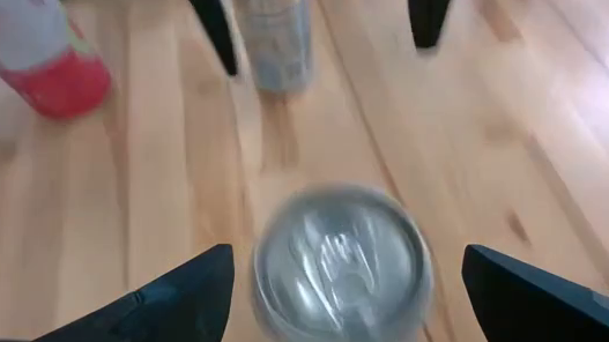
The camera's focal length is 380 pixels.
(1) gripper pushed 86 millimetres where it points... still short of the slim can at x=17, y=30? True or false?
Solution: True
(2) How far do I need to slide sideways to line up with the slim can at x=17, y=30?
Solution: 21.1 centimetres left, more or less.
